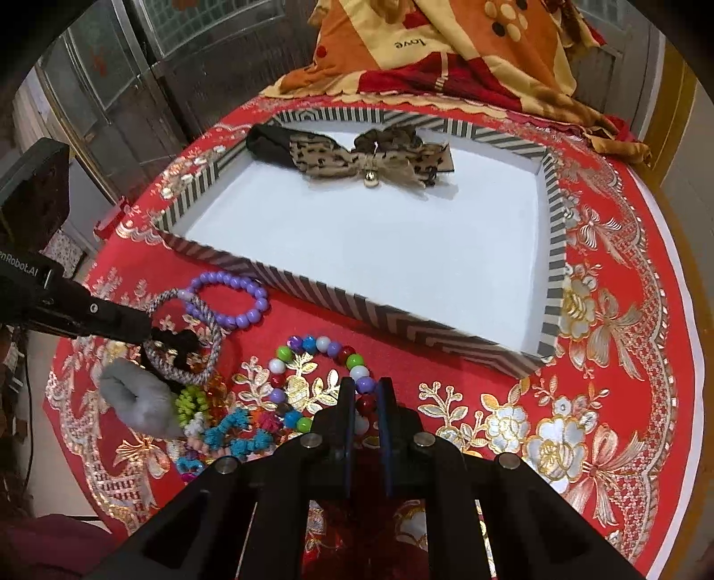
**Question:** Tell me the distance between the camera and the spot at [371, 80].
a: 110.2 centimetres
b: 19.0 centimetres
c: 61.4 centimetres
d: 34.2 centimetres
**Answer:** d

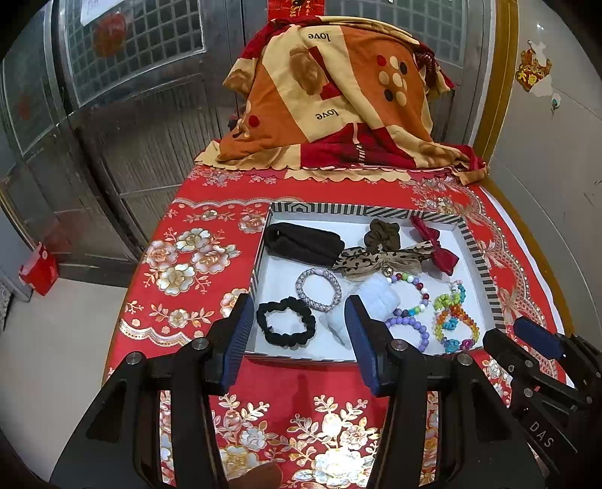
**Question:** Tell me the distance between the camera and the spot at [145, 347].
a: 23.5 centimetres
b: 48.6 centimetres
c: 11.4 centimetres
d: 100.5 centimetres
**Answer:** a

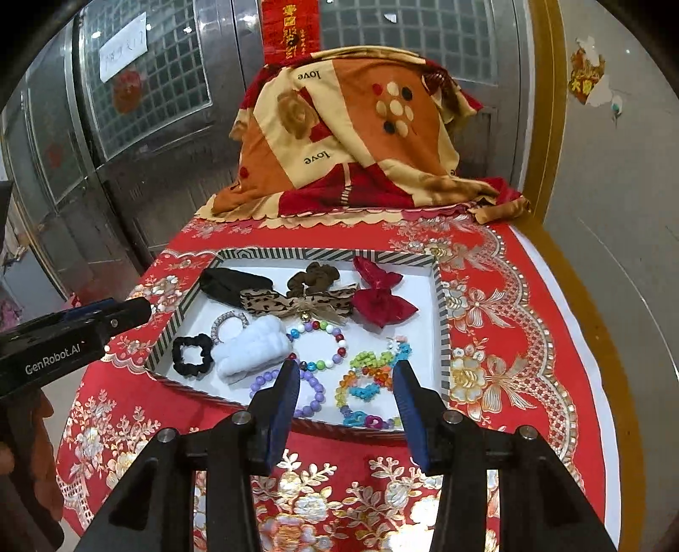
**Question:** Tell me the distance between the camera and the spot at [434, 300].
a: 19.2 centimetres
b: 30.9 centimetres
**Answer:** b

